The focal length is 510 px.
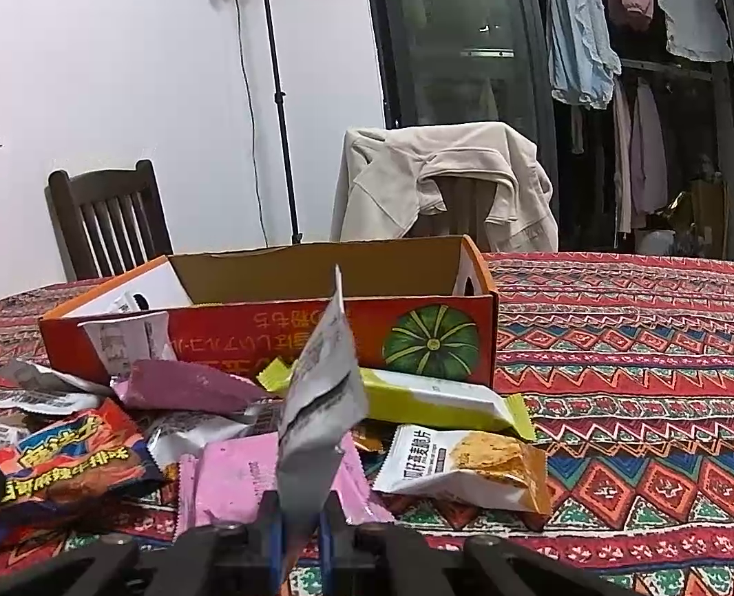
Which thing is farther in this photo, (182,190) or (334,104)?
(334,104)

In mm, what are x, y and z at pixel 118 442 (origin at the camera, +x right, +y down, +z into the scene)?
(-124, 70, 227)

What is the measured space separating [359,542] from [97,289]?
1.341ft

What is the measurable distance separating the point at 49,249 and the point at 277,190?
1.116 m

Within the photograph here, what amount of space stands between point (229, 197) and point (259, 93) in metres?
0.454

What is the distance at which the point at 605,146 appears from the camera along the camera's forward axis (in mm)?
2957

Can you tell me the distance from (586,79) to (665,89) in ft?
3.859

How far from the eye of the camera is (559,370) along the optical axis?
1.164 feet

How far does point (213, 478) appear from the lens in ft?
0.694

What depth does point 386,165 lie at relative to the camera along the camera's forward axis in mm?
1275

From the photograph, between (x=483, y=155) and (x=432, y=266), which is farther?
(x=483, y=155)

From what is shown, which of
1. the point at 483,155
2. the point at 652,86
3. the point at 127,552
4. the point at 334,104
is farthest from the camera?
the point at 652,86

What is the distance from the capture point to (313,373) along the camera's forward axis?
11.0 centimetres

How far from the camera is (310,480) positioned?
4.12 inches

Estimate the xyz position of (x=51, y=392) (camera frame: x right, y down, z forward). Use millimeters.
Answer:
(-206, 57, 287)

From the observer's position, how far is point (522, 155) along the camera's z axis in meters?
1.205

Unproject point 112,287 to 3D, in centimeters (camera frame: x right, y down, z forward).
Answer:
(-23.6, -1.6, 43.9)

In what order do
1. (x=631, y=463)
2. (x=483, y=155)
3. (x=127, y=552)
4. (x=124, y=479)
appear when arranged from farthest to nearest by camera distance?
(x=483, y=155) → (x=631, y=463) → (x=124, y=479) → (x=127, y=552)

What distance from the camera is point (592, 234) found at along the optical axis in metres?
3.188

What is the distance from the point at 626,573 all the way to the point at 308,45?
2.042 m

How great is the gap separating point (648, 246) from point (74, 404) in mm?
3819

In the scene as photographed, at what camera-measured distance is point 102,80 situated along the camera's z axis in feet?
3.614

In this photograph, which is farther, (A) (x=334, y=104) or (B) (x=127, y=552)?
(A) (x=334, y=104)
